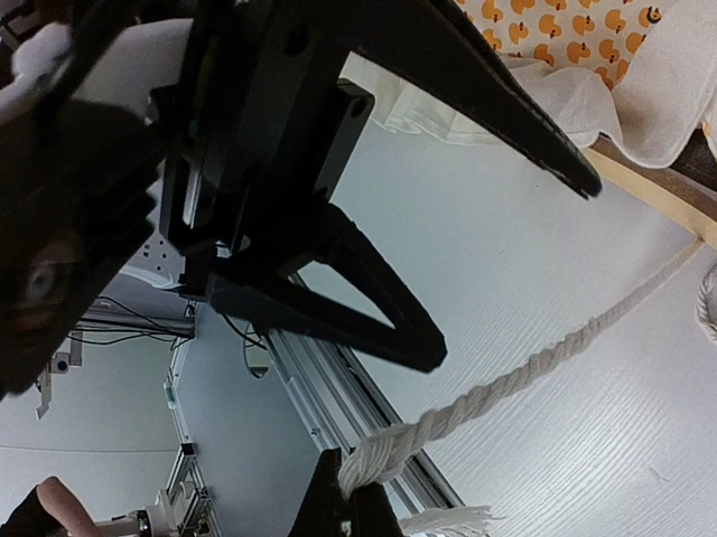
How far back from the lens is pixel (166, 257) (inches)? 18.2 in.
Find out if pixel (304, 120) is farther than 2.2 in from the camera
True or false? True.
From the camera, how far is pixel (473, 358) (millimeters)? 319 mm.
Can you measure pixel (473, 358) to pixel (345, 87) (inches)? 10.5 in.
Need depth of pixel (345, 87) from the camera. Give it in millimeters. 118 mm.
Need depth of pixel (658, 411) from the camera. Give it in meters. 0.193 m.
